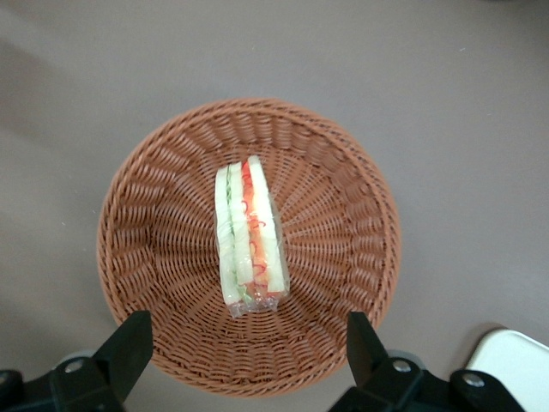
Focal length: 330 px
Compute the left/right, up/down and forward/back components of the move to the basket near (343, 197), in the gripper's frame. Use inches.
3.4 inches to the right / 1.3 inches up / 8.1 inches forward
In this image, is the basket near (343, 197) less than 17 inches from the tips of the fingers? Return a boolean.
true
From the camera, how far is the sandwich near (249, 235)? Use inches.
around 10.3 inches
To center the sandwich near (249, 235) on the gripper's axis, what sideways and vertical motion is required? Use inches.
0.3 inches to the left / 0.6 inches up
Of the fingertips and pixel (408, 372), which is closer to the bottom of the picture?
pixel (408, 372)
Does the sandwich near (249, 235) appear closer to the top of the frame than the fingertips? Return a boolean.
true
